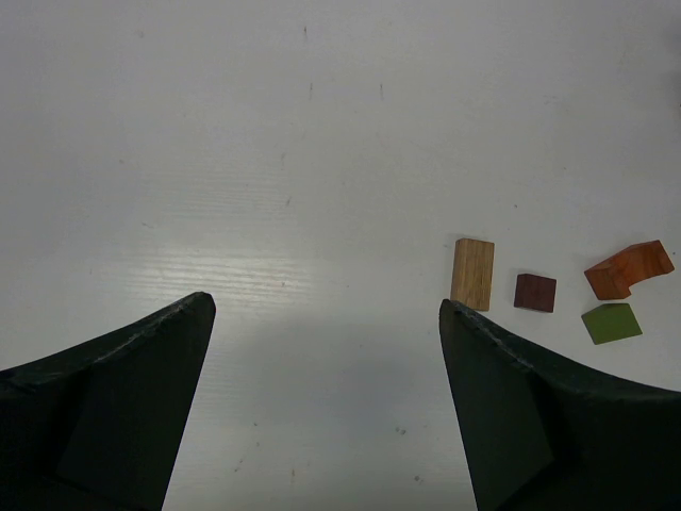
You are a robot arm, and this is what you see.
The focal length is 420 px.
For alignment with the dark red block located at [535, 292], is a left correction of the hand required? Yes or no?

no

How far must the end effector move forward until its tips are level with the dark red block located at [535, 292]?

12.5cm

